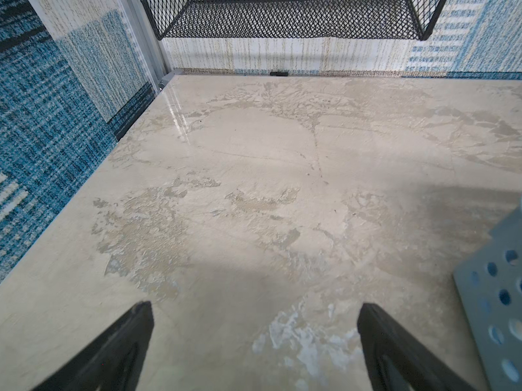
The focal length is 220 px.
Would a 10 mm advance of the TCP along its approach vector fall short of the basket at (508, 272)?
Yes
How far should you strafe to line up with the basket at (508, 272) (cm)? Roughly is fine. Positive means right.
13
